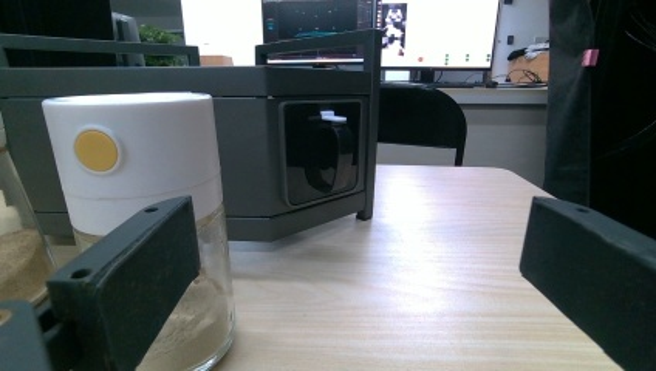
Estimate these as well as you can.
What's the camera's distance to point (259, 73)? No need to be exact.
Roughly 0.23 meters.
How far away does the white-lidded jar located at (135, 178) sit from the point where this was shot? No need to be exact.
The depth is 0.12 meters.
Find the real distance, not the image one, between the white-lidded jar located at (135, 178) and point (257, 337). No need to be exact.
I'd say 0.11 meters.
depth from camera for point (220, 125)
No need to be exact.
Estimated at 0.24 meters.
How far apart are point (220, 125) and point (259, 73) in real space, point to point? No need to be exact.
approx 0.05 meters
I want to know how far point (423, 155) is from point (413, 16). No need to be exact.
It's about 0.90 meters.
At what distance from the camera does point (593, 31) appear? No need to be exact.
Depth: 1.11 meters.
